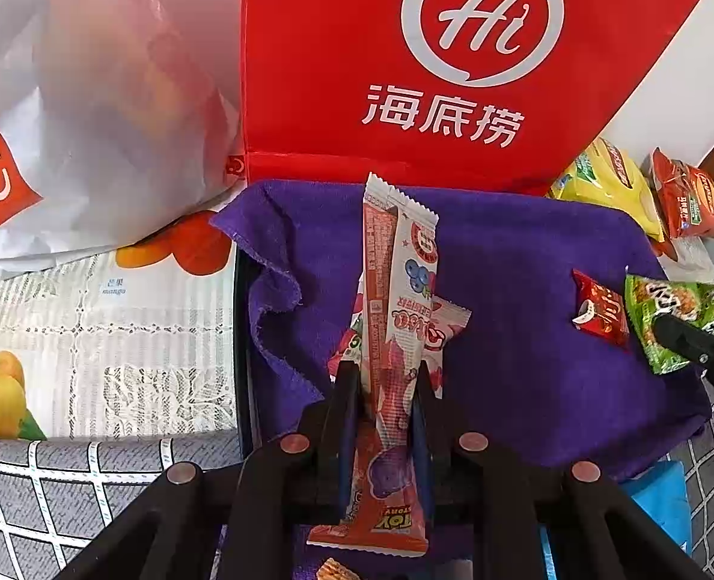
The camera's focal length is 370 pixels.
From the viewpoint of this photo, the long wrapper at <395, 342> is 10.2cm away.
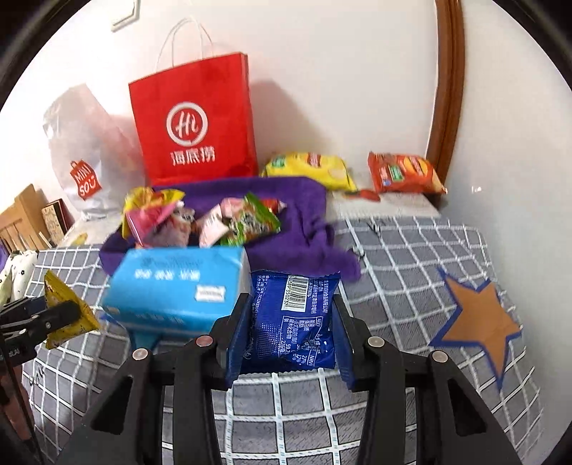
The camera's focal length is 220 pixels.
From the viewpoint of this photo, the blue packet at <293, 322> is 9.9cm away.
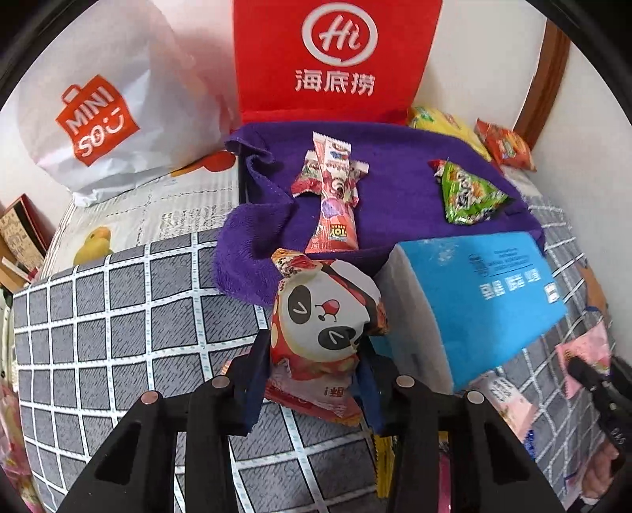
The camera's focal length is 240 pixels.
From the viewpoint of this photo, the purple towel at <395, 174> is 25.5cm away.
